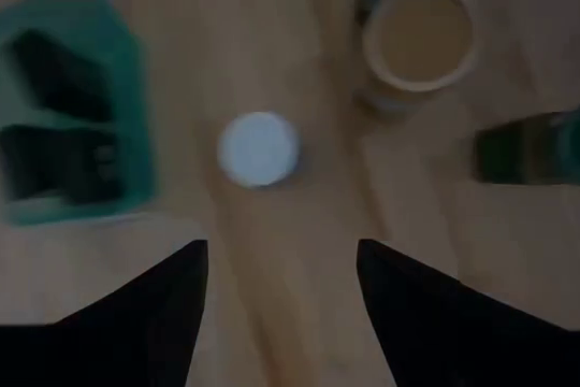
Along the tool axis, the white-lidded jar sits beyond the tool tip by 113 mm.
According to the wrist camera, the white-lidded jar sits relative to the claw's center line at 10 mm up.
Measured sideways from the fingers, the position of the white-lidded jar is 7 mm to the left.
